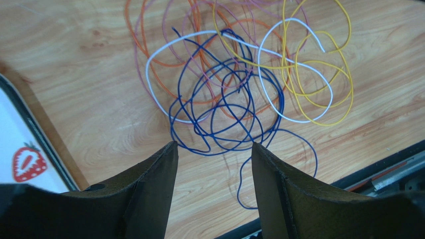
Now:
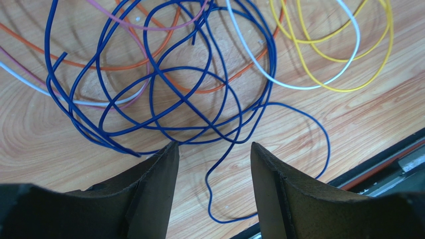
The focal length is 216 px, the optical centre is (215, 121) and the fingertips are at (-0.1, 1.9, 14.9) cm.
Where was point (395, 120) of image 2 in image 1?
[365, 149]
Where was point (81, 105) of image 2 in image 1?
[177, 121]
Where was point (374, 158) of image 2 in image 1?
[352, 176]
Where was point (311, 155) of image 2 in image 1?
[305, 167]
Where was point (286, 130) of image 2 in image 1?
[288, 148]
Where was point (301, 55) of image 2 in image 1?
[298, 102]
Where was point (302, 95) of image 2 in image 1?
[299, 126]
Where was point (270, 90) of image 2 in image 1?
[279, 121]
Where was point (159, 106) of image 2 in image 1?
[215, 125]
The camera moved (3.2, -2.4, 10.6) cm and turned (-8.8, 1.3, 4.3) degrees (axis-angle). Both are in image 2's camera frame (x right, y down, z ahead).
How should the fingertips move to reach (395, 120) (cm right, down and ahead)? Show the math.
In image 1: (365, 149)
Lens distortion: small
Without the rotation = (365, 149) rotated by (8.8, -1.3, -4.3) degrees = (358, 105)
Shift in x = 358 − 395 = -37 px
Pixels from centre = 358 − 215 = 143 px
Depth = (focal length × move right − pixels from centre × move ahead) ÷ shift = (216 × 3.2 − 143 × 10.6) ÷ (-37) = (691.2 − 1515.8) ÷ (-37) = -824.6 ÷ (-37) = 22.3 cm
Right of the camera ≈ 18.9 cm
Down from the camera ≈ -0.1 cm
Offset = (right, down, depth) − fingertips = (18.9, -0.1, 22.3) − (-0.1, 1.9, 14.9) = (19.0, -2.0, 7.4) cm
Would closing now pinch that exact spot? no
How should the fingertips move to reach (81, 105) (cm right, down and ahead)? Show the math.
In image 1: (177, 121)
Lens distortion: small
Without the rotation = (177, 121) rotated by (8.8, -1.3, -4.3) degrees = (170, 91)
Shift in x = 170 − 81 = 89 px
Pixels from centre = 170 − 215 = -45 px
Depth = (focal length × move right − pixels from centre × move ahead) ÷ shift = (216 × 3.2 − (-45) × 10.6) ÷ 89 = (691.2 − (-477)) ÷ 89 = 1168.2 ÷ 89 = 13.1 cm
Right of the camera = (x − centre x) × depth ÷ focal length = (81 − 215) × 13.1 ÷ 216 = -8.1 cm
Down from the camera = (y − centre y) × depth ÷ focal length = (105 − 121) × 13.1 ÷ 216 = -1.0 cm
Offset = (right, down, depth) − fingertips = (-8.1, -1.0, 13.1) − (-0.1, 1.9, 14.9) = (-8.0, -2.9, -1.8) cm
Would closing now pinch that exact spot? no
